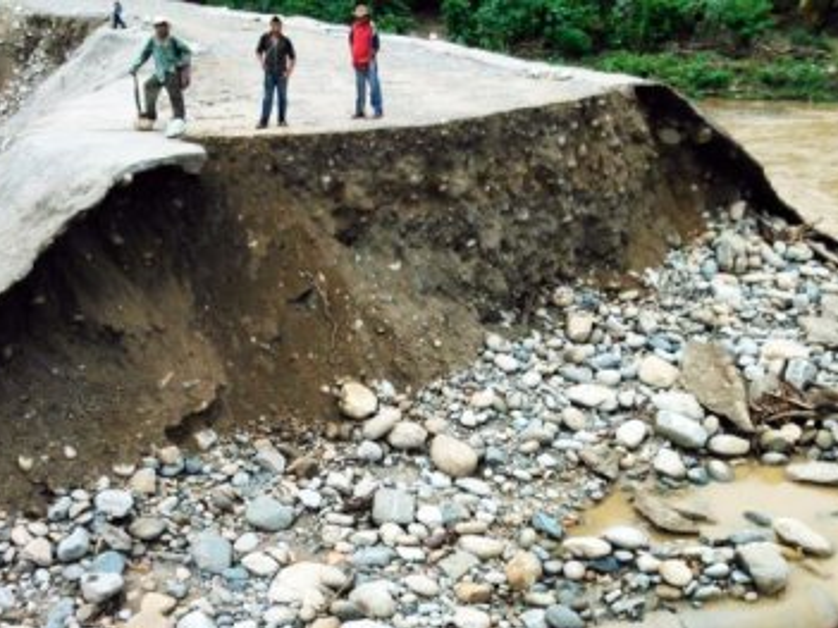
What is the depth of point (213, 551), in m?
6.30
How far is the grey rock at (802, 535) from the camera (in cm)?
709.0
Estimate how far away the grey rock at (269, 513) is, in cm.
667.4
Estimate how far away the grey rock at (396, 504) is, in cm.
682.8
